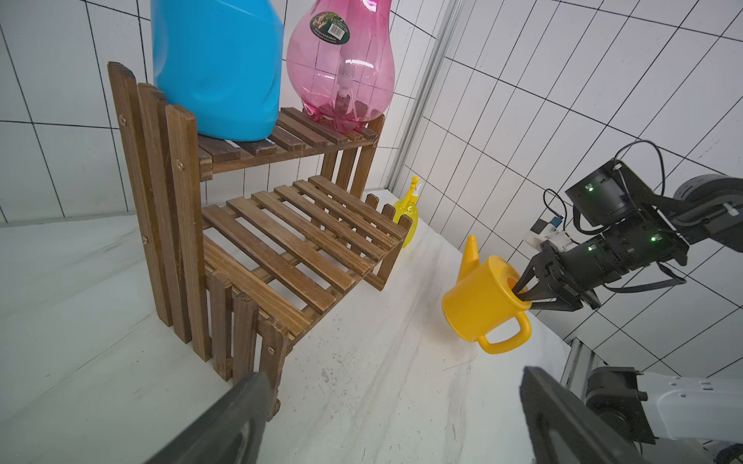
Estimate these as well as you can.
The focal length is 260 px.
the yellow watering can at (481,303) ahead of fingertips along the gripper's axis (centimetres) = 25
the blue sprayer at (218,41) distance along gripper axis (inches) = 7
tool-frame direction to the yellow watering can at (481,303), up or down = down
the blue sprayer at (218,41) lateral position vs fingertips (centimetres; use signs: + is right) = -12
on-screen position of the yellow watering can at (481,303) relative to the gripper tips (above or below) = above
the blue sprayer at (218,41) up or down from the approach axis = up
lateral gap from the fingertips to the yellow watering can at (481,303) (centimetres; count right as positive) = +15
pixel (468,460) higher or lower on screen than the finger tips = lower
